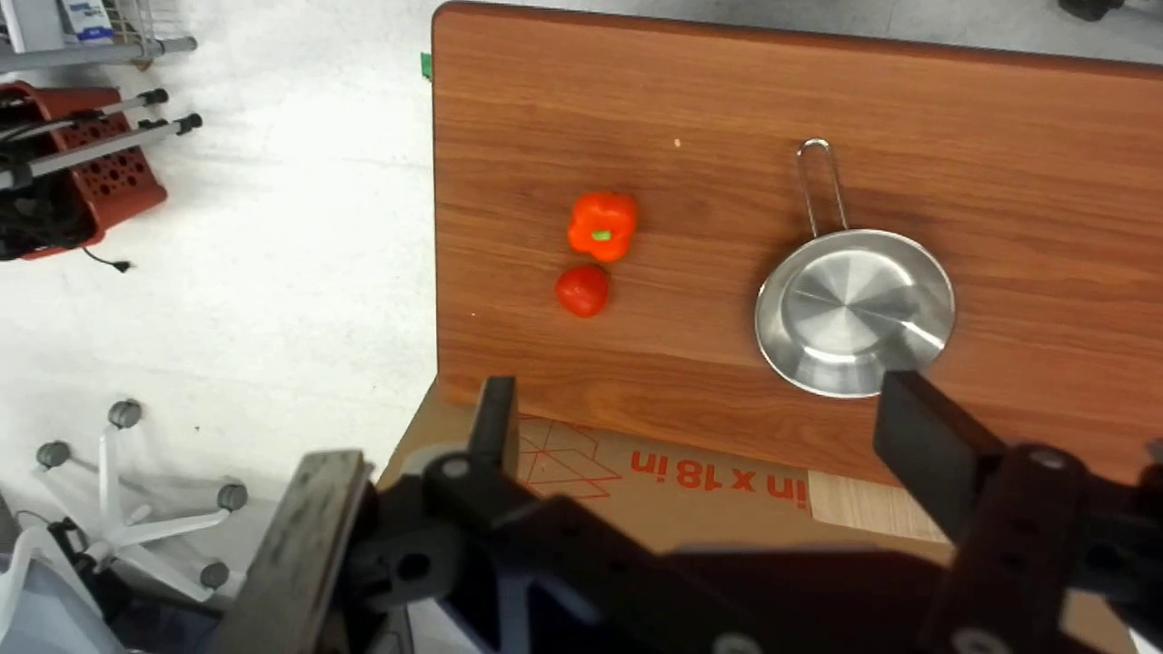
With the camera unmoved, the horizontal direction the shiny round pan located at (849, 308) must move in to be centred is left.
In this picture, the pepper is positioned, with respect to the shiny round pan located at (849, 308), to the left.
